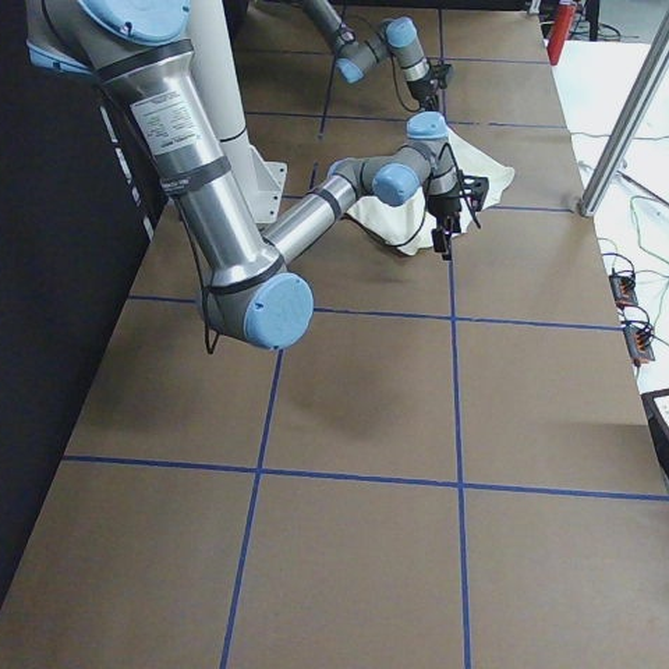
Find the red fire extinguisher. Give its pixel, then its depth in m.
(563, 24), 1.968 m
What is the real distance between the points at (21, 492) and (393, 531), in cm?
71.5
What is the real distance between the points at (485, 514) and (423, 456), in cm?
15.9
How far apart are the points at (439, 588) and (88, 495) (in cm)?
68.1
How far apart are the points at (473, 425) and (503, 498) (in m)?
0.156
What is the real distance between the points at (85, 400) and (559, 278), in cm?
115.6
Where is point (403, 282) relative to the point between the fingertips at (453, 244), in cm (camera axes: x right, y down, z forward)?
-10.9, 8.0, 9.5
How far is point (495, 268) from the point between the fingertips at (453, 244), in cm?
18.3
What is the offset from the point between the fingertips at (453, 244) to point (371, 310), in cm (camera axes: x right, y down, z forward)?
-19.2, 15.2, 4.3
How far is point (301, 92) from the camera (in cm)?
178.7
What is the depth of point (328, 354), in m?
1.175
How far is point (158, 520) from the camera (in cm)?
96.6
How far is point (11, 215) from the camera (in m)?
0.898
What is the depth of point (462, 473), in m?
1.017
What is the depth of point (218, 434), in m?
1.062
